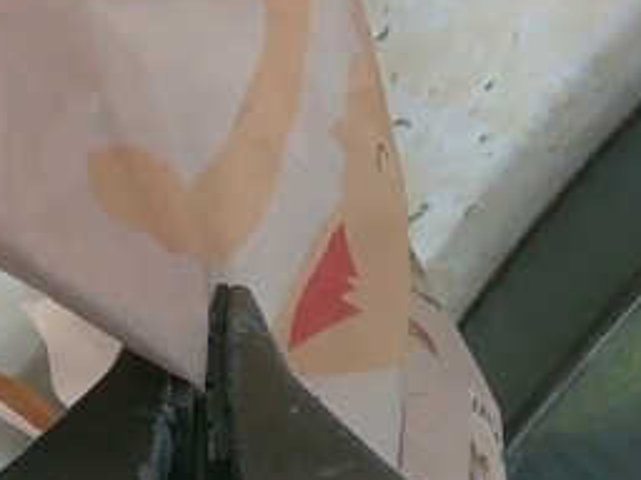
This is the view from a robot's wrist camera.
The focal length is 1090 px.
I'd like to know which is nearer the camera: pixel (592,186) or pixel (128,323). pixel (128,323)
What's farther from the viewpoint: pixel (214,106) or pixel (494,96)? pixel (494,96)
Tell me the distance from the camera to pixel (421,151). Use cm. Roughly is fine. Write numbers in words. forty centimetres
I'm wondering how far pixel (592,61) is from pixel (128,323). Use cm. Roughly is fine. Write numbers in words. thirty-three centimetres
How far is pixel (592,61) from where the picture was taken, in cm? Roughly is fine. Write numbers in words. forty-three centimetres
How far apart, point to point, are pixel (554,98) and pixel (214,106), in cm? Roughly is fine. Write numbers in words. twenty-nine centimetres
